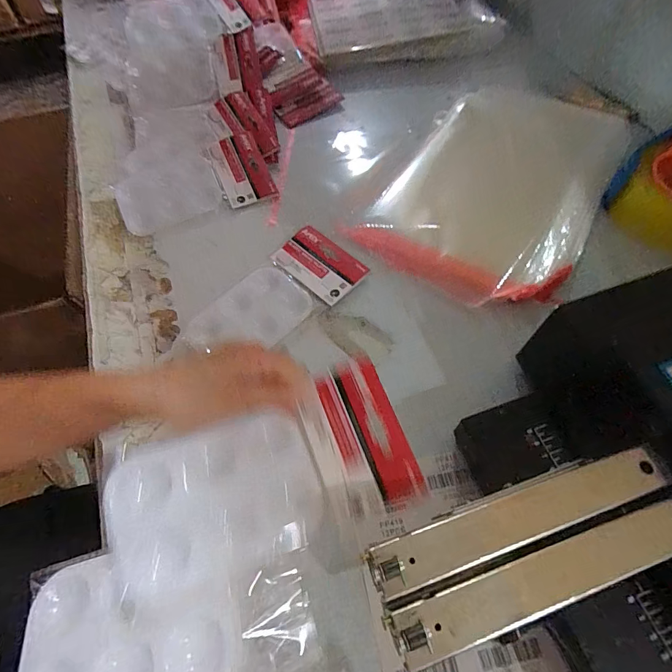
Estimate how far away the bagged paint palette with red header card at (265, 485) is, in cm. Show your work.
Edge pixels: (112, 562), (408, 441)
Real size: about 20.9 cm
Size in pixels = sqrt((408 - 112)^2 + (562 - 441)^2) = 320 px
Focal length: about 380 px
Distance = focal length * real size / size in pixels = 380 * 20.9 / 320 = 24.8 cm
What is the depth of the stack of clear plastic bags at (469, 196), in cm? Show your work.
Edge pixels: (561, 100), (463, 301)
Real size: about 27.7 cm
Size in pixels = sqrt((561 - 463)^2 + (301 - 100)^2) = 224 px
Distance = focal length * real size / size in pixels = 380 * 27.7 / 224 = 47.0 cm
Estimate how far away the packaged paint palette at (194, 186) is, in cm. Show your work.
Edge pixels: (129, 232), (274, 189)
Real size: about 19.9 cm
Size in pixels = sqrt((274 - 129)^2 + (232 - 189)^2) = 151 px
Distance = focal length * real size / size in pixels = 380 * 19.9 / 151 = 50.1 cm
